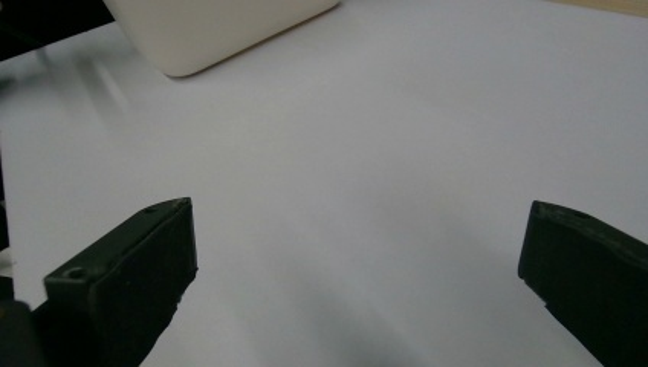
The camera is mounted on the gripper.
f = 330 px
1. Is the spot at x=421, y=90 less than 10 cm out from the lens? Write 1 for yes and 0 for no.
0
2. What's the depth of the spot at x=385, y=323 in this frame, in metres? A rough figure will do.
0.15
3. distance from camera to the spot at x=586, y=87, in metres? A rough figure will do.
0.23
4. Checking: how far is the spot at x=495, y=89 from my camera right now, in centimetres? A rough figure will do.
25
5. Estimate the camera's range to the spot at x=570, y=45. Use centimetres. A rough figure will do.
27
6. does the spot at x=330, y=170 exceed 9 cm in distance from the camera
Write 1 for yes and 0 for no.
1
